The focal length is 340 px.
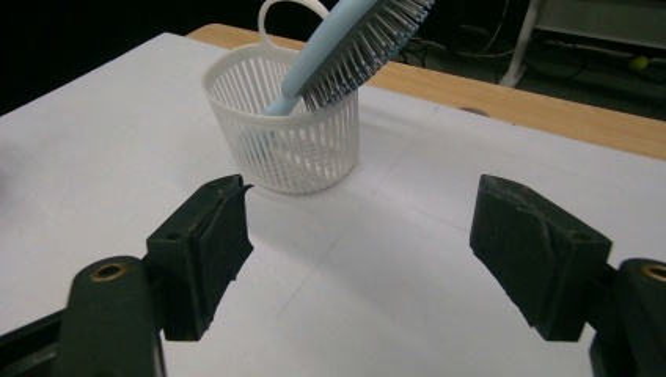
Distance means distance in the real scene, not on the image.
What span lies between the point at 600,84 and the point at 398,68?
5.055 feet

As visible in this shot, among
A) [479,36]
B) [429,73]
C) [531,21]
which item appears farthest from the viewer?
[479,36]

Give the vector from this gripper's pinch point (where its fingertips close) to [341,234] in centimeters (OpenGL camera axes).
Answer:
(-0.1, -3.1, -16.6)

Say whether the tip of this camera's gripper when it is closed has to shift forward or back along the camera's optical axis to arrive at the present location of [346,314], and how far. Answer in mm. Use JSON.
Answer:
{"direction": "forward", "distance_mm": 122}

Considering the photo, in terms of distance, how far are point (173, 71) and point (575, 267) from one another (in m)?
0.555

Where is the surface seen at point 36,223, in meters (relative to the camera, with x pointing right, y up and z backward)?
(-0.280, -0.034, -0.321)

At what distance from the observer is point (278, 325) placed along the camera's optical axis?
0.234 meters

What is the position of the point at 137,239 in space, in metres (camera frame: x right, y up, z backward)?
(-0.170, -0.045, -0.296)

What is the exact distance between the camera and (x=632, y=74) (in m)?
1.540

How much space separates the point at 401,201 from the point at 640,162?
0.705ft

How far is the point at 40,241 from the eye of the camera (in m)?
0.306

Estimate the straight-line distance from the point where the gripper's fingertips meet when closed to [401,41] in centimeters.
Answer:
12.5

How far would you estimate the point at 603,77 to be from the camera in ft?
5.072

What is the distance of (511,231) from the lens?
8.3cm

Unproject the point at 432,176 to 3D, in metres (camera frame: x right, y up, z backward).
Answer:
(0.092, 0.010, -0.312)

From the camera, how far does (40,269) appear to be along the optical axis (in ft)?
0.934

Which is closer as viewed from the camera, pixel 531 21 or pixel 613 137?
pixel 613 137

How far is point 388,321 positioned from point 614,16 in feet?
5.119

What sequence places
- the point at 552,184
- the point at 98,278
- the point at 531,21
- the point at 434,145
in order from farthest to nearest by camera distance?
the point at 531,21 → the point at 434,145 → the point at 552,184 → the point at 98,278

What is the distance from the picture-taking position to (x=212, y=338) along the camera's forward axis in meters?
0.232

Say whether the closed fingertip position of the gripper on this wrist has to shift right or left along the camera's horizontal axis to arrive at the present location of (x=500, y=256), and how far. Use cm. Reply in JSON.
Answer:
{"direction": "right", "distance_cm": 3.4}

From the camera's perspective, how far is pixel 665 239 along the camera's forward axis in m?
0.249

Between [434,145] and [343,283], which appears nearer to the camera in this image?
[343,283]

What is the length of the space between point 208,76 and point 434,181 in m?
0.220

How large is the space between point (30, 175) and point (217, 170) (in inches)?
8.51

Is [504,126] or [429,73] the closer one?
[504,126]

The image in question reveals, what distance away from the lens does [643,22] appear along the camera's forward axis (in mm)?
1194
